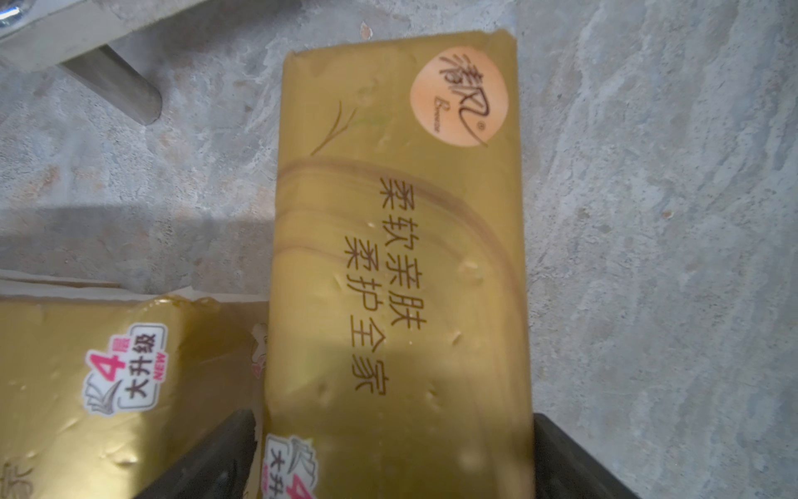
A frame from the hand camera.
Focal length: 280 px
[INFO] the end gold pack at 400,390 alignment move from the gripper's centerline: 0.003 m to the right, 0.026 m up
